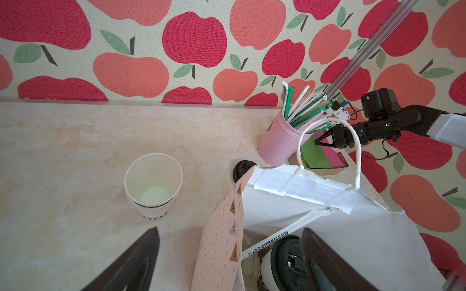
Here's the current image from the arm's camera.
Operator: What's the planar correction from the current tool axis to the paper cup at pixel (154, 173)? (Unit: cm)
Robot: left by 15.0 cm, down by 11.0 cm
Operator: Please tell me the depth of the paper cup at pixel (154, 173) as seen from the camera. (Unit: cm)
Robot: roughly 32.4 cm
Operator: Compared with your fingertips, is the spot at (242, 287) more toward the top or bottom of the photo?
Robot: bottom
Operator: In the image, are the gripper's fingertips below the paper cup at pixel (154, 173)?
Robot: yes
